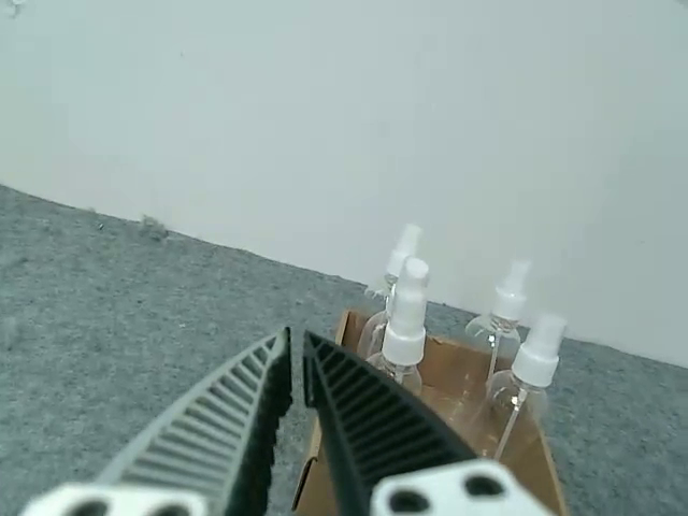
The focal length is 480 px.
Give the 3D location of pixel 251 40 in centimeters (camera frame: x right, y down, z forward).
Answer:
(-9.9, -23.6, 51.9)

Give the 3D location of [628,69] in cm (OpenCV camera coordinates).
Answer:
(27.5, -18.6, 47.0)

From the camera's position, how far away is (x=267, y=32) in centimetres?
51.3

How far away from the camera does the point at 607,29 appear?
451 mm

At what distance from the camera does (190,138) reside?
587 millimetres

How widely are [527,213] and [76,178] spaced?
1.840 ft

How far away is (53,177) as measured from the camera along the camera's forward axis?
2.060ft

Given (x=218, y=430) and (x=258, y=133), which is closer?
(x=218, y=430)

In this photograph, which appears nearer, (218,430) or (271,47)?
(218,430)

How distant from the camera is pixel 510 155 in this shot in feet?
1.759

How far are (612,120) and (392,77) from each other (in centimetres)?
23.0

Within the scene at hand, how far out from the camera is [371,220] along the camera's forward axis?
60.7 cm

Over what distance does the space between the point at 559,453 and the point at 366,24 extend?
448 millimetres

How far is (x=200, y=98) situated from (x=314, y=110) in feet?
0.437

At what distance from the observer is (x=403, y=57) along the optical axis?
50.3 centimetres

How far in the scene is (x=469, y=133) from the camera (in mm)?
531

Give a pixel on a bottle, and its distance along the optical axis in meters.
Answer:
(407,312), 0.286 meters

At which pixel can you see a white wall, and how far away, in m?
(324, 108), 0.541 m

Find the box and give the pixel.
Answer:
(342, 324)
